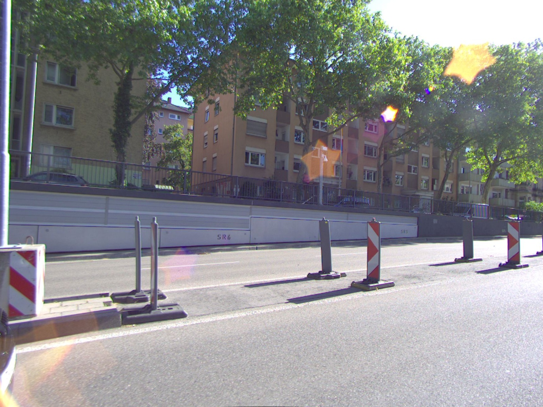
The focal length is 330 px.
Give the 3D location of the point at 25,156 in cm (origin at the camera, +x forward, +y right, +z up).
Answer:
(1987, -1478, 270)

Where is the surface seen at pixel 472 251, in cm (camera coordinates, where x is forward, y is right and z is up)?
(1245, 741, -170)

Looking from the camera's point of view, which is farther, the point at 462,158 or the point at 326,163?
the point at 462,158

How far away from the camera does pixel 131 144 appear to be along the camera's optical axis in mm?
25357

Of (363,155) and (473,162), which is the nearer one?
(363,155)

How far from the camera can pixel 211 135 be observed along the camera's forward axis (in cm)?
3476

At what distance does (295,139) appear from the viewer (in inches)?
1313

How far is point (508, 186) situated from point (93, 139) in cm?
5921

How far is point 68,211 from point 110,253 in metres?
2.01

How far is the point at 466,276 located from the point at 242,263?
17.8 feet

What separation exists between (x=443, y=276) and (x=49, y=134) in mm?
25190

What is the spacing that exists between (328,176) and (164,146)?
95.8 ft

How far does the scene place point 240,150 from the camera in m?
30.1

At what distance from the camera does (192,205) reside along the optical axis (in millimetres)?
13808

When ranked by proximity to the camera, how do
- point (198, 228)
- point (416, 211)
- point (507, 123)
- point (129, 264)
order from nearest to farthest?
point (129, 264) → point (198, 228) → point (416, 211) → point (507, 123)

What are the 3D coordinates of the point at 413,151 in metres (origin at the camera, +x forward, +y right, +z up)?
(42.81, 18.00, 6.35)

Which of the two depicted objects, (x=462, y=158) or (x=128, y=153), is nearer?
(x=128, y=153)

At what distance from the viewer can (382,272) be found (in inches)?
295

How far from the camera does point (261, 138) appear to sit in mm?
31222

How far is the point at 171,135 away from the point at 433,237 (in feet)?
161

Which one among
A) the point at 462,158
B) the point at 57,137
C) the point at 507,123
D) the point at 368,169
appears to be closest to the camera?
the point at 57,137

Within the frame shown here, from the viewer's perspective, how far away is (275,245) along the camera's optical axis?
1508cm

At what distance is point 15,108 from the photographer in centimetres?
2149
